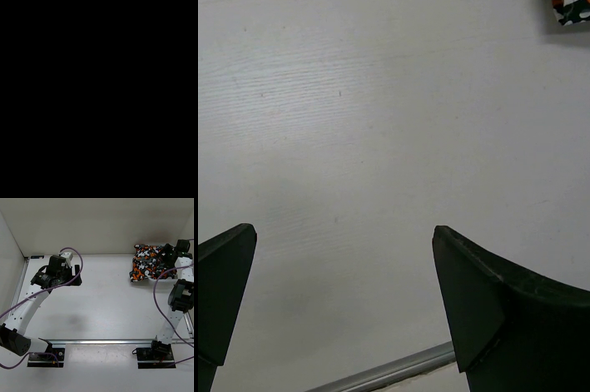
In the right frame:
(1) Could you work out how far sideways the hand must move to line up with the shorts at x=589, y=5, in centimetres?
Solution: That's 28.4 centimetres to the right.
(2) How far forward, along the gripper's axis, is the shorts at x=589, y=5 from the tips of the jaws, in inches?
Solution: The shorts at x=589, y=5 is 13.4 inches ahead.
